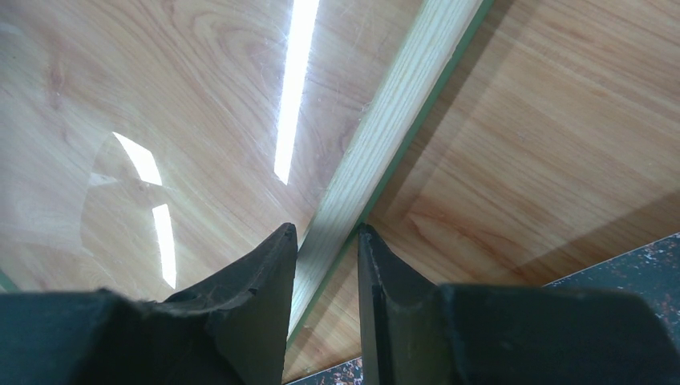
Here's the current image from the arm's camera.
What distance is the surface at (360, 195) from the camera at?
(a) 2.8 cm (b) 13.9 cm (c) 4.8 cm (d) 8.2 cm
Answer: (b) 13.9 cm
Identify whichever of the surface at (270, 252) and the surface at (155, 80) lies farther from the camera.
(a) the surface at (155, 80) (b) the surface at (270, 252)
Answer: (a) the surface at (155, 80)
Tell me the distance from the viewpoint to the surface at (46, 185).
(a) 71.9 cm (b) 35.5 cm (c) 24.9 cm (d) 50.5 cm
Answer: (c) 24.9 cm
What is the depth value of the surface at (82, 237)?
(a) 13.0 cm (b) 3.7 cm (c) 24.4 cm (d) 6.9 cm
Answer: (c) 24.4 cm
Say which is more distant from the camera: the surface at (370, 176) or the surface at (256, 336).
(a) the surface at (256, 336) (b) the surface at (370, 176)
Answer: (b) the surface at (370, 176)
